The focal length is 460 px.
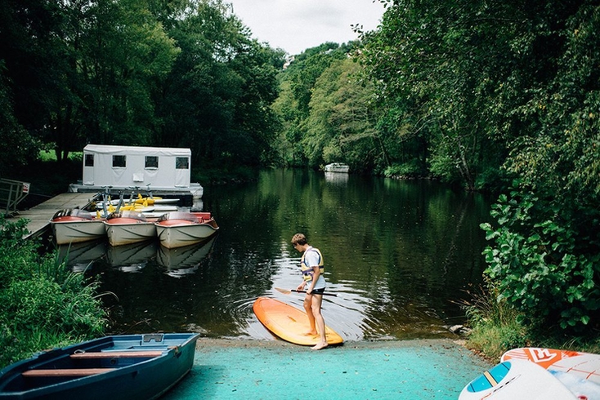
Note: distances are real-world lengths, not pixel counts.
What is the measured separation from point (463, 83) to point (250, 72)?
43.2 metres

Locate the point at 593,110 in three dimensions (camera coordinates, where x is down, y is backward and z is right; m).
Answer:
(-1.11, -5.65, 3.63)

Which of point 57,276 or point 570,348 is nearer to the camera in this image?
point 570,348

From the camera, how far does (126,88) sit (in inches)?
1286

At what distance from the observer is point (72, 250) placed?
15859 mm

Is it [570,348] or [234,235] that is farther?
[234,235]

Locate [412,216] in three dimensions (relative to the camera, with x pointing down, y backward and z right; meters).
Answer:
(0.95, -25.86, 6.38)

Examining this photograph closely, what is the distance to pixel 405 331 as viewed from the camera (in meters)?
9.48

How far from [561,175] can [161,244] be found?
14.1 m

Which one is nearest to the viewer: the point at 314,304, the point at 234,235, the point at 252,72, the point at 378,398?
the point at 378,398

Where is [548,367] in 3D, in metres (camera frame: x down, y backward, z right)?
(1.67, -4.54, 2.47)

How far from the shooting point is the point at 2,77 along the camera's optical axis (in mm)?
16703

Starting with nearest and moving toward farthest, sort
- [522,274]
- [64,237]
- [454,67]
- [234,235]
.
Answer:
[522,274] → [454,67] → [64,237] → [234,235]

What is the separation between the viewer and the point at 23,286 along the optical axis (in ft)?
24.2

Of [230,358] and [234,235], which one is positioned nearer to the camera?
[230,358]

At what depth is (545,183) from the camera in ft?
21.2

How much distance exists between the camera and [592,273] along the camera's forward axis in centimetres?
585

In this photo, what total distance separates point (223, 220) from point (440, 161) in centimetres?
3009

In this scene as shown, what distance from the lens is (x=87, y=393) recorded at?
423cm

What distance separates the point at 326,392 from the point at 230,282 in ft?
24.8

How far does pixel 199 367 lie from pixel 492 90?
699 centimetres

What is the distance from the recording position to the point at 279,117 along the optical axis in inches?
2495

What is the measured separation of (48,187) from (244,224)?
1426 centimetres
